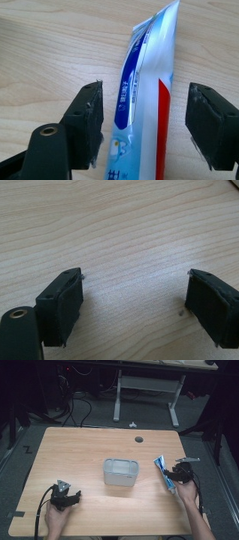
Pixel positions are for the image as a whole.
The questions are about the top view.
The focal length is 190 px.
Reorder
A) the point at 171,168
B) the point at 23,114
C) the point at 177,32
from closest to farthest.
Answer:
the point at 171,168 < the point at 23,114 < the point at 177,32

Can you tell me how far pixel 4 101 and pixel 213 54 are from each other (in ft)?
0.657

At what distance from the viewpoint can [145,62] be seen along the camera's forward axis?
0.137 metres

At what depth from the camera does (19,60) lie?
199 millimetres

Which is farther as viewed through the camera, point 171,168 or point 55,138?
point 171,168

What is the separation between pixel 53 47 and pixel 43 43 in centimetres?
1.4

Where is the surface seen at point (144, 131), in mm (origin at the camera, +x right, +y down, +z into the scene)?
(16, 26, 119)

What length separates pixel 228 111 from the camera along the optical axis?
0.231 feet

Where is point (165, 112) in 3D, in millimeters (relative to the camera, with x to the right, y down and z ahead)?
(31, 15, 129)

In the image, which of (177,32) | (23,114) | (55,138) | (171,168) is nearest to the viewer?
(55,138)

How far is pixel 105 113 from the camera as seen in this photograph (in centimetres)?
16.7

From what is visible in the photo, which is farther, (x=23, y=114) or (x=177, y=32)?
(x=177, y=32)

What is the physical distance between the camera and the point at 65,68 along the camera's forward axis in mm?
190

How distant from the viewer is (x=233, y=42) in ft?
0.610

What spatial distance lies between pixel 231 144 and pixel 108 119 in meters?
0.107

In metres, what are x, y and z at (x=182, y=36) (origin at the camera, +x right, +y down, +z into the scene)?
(0.065, -0.055, 0.194)

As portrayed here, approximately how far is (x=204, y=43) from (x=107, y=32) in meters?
0.099

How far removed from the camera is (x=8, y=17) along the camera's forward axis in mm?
226

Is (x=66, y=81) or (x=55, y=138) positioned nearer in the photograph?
(x=55, y=138)

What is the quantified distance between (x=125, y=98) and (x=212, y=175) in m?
0.087

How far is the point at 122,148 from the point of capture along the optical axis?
11.5cm

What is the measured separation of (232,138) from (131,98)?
6.7 cm

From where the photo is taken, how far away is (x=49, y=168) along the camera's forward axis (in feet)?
0.178
